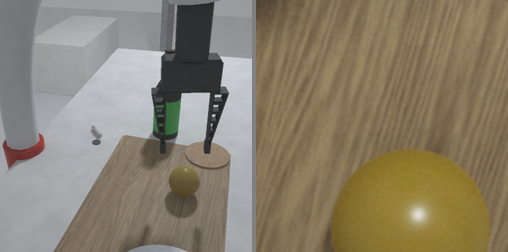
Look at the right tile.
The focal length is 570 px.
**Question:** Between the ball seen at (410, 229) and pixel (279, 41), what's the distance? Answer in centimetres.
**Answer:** Roughly 9.1 centimetres.

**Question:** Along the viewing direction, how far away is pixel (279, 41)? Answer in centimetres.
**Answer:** Roughly 22.0 centimetres.

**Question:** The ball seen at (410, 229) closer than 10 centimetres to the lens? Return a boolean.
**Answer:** False

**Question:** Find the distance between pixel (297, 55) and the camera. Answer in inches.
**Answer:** Roughly 8.7 inches.

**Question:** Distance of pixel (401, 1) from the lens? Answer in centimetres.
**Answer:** Roughly 21.6 centimetres.

